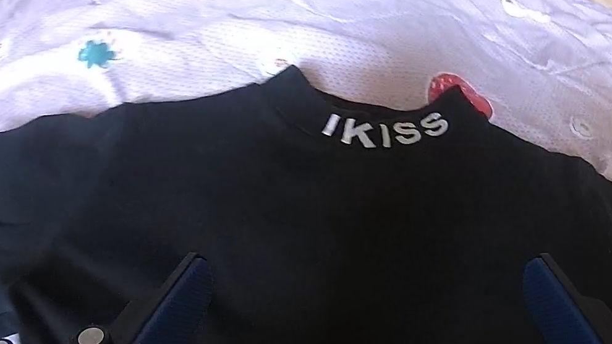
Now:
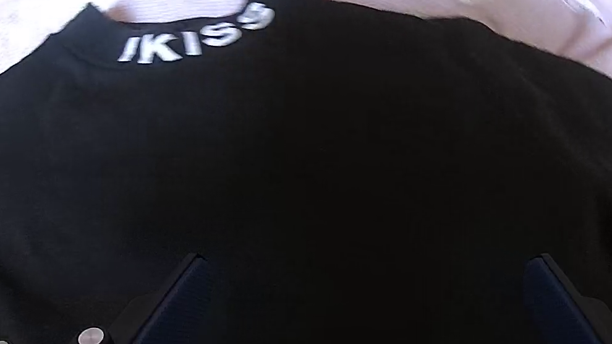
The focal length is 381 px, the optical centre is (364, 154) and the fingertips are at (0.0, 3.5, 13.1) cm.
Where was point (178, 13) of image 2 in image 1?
[362, 95]
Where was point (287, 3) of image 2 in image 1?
[459, 119]
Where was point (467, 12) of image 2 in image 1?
[579, 149]
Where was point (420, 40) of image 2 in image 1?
[548, 174]
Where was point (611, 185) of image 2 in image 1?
out of view
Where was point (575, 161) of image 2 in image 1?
out of view
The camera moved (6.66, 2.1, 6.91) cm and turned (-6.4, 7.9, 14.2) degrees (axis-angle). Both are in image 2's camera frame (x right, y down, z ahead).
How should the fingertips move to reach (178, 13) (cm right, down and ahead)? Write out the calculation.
In image 1: (362, 95)
Lens distortion: too large to triangulate
Depth ≈ 21.4 cm
Right of the camera ≈ -12.1 cm
Down from the camera ≈ -9.1 cm
Offset = (right, down, depth) − fingertips = (-12.1, -9.1, 21.4) − (0.0, 3.5, 13.1) = (-12.1, -12.6, 8.3) cm
Is that point where the fingertips would close? no
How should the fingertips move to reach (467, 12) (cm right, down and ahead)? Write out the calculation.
In image 1: (579, 149)
Lens distortion: large, but it has little effect on this depth
Corrected for the turn = (579, 149) rotated by (6.4, -7.9, -14.2) degrees = (505, 64)
Disparity in y = 64 − 12 = 52 px
Pixels from centre = 64 − 154 = -90 px
Depth = (focal length × move down − pixels from centre × move ahead) / disparity = (381 × 2.1 − (-90) × 6.91) / 52 = (800.1 − (-621.9)) / 52 = 1422 / 52 = 27.3 cm
Right of the camera ≈ 7.9 cm
Down from the camera ≈ -11.0 cm
Offset = (right, down, depth) − fingertips = (7.9, -11.0, 27.3) − (0.0, 3.5, 13.1) = (7.9, -14.5, 14.2) cm
Is that point where the fingertips would close? no
